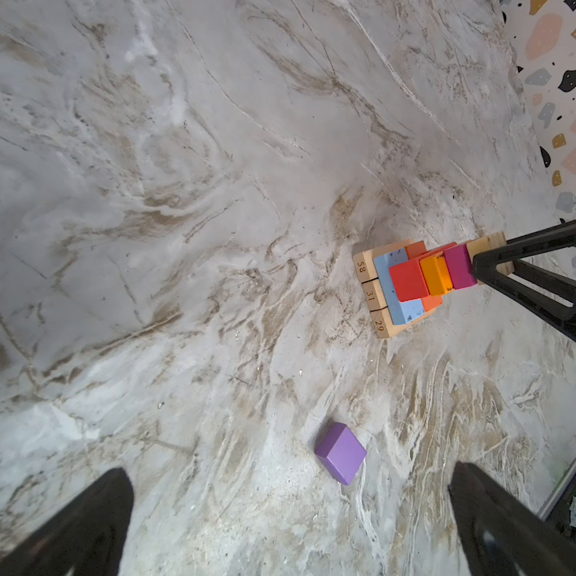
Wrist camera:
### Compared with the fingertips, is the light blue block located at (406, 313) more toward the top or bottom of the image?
Top

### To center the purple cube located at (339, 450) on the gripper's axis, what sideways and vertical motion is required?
Right by 1.4 in and down by 4.6 in

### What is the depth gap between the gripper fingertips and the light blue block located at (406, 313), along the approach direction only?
7.5 in

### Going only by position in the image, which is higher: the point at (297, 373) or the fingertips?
The point at (297, 373)

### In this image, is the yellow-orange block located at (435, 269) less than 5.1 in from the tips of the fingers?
No

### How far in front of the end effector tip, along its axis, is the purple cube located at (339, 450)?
4.4 in

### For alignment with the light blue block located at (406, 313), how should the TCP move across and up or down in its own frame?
Right by 3.9 in and down by 2.0 in

